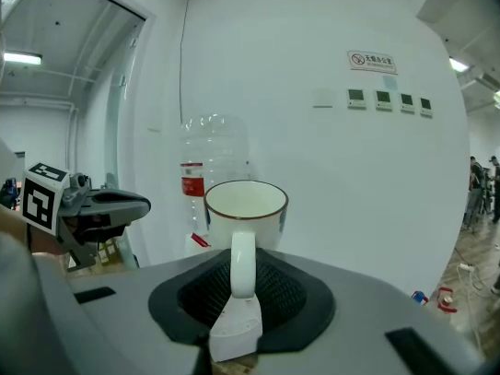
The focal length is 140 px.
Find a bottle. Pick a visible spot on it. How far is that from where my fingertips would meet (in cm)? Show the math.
Where the fingertips would meet: at (234, 246), depth ~ 10.7 cm
Bottle: at (204, 171), depth ~ 38.1 cm
Ahead = object depth - fingertip depth = 38.1 - 10.7 = 27.4 cm
Right of the fingertips ~ -10.1 cm
Down from the fingertips ~ -7.8 cm
Total distance = sqrt(ahead**2 + right**2 + down**2) = sqrt(27.4**2 + (-10.1)**2 + (-7.8)**2) = 30.2 cm
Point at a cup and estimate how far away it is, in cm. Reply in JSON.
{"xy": [245, 208], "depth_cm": 13.3}
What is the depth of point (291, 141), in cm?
56.4
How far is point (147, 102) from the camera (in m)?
0.712
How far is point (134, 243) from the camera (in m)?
0.696
